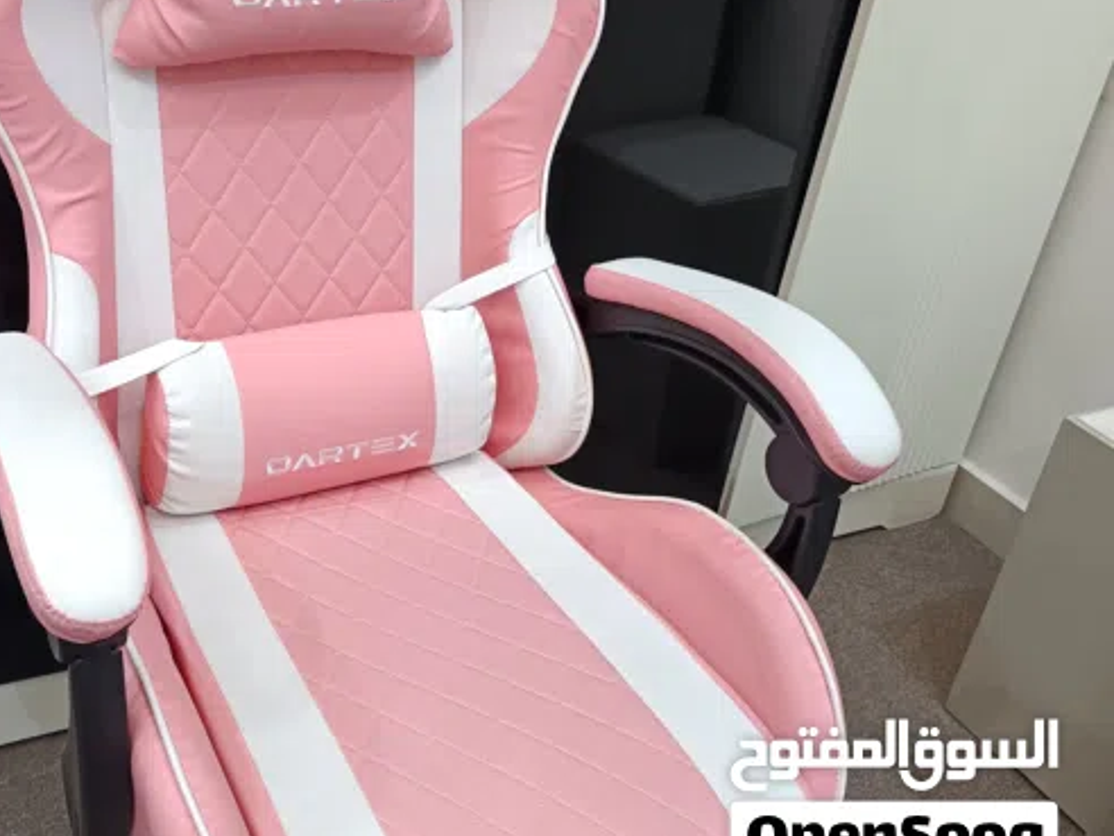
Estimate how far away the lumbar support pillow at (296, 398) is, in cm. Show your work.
Opposite edges: (142, 442), (495, 370)
Physical size ≈ 31.3 cm
Apparent size = √((495 - 142)² + (442 - 370)²) = 360 px
Focal length ≈ 1340 px
Depth = focal length × physical size / apparent size = 1340 × 31.3 / 360 = 116.5 cm
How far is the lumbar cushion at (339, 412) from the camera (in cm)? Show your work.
Opposite edges: (142, 441), (495, 371)
Physical size ≈ 31.3 cm
Apparent size = √((495 - 142)² + (441 - 371)²) = 360 px
Depth = focal length × physical size / apparent size = 1340 × 31.3 / 360 = 116.5 cm
